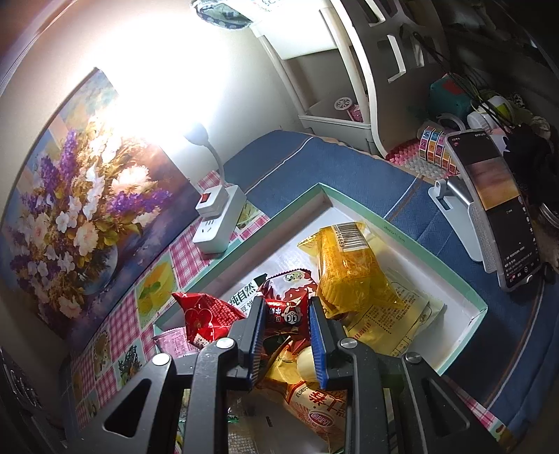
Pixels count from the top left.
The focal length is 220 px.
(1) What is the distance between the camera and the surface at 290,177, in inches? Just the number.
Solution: 13.0
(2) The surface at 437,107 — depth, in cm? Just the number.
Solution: 24.8
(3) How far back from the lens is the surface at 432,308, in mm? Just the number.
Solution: 140
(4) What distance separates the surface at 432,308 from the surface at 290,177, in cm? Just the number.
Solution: 27.3
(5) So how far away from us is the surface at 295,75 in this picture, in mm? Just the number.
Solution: 418
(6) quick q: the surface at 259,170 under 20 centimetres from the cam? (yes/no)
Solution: no
